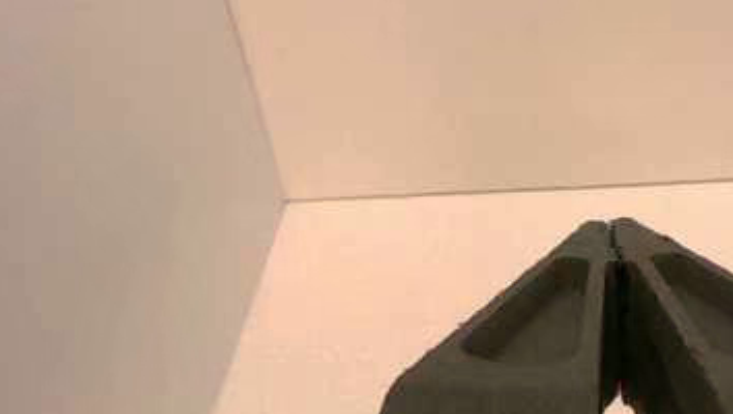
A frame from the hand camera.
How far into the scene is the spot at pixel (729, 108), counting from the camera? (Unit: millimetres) 621 mm or so.
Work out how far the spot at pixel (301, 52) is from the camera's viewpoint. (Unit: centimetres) Close to 66.6 cm.
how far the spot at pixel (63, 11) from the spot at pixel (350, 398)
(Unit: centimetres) Best guess: 29.9 cm.
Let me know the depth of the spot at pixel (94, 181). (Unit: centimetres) Roughly 52.3 cm from the viewpoint.
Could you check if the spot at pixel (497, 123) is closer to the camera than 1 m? Yes.
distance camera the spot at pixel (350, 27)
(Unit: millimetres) Maybe 642 mm.
